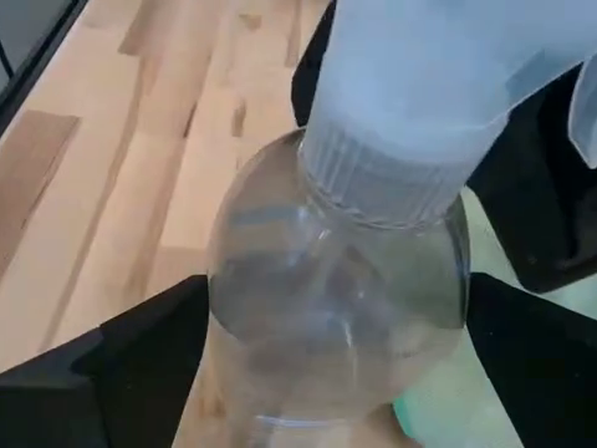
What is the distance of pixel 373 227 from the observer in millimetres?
91

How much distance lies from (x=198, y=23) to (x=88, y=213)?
258mm

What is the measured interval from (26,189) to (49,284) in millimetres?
81

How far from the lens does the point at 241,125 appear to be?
35.7 cm

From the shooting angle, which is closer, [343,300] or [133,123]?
[343,300]

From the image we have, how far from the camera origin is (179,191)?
0.31 meters

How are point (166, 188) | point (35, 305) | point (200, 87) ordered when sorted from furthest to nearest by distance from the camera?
point (200, 87), point (166, 188), point (35, 305)

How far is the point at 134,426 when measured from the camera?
6.6cm

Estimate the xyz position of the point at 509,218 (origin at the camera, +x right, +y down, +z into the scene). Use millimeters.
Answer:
(90, -2, 168)

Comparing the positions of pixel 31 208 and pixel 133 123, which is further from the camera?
pixel 133 123

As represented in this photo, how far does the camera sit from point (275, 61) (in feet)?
1.36

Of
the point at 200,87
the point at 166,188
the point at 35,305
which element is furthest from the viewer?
the point at 200,87

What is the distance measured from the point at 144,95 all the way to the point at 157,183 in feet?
0.34

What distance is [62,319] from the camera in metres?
0.24

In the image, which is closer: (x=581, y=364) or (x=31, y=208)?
(x=581, y=364)

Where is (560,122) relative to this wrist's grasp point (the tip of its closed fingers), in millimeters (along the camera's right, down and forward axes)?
(86, -57, 39)

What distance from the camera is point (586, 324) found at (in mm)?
75

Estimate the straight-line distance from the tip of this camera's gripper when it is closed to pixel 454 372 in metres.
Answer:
0.19

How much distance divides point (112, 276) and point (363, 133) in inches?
9.25

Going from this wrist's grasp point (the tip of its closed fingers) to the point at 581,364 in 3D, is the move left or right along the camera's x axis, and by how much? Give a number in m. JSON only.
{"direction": "right", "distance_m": 0.035}

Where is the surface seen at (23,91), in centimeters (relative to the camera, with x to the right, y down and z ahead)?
(-23.3, -11.2, 34.1)

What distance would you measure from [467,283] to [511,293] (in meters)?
0.02

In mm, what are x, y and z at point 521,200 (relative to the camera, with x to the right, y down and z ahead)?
(91, -9, 161)

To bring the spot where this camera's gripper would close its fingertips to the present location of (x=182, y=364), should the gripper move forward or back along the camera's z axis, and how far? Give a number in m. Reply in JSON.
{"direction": "back", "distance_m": 0.025}

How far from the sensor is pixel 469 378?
10.15 inches

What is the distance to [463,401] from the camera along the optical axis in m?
0.25

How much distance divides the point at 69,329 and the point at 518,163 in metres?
0.26
